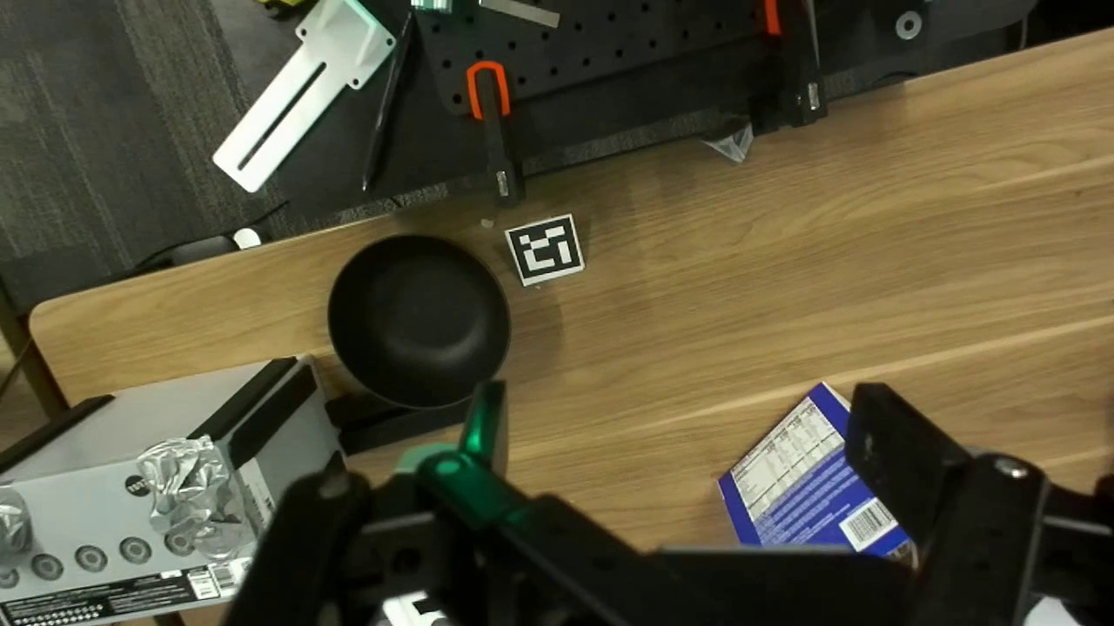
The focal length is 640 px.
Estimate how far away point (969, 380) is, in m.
0.69
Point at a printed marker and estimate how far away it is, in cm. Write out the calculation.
Location: (545, 249)
Opposite edges: (513, 259), (579, 242)
Apparent size = sqrt((579 - 513)^2 + (259 - 242)^2) = 68 px
Real size: about 6.7 cm
Distance = focal length * real size / apparent size = 640 * 6.7 / 68 = 63.1 cm
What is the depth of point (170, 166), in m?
1.37
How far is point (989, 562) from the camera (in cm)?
8.5
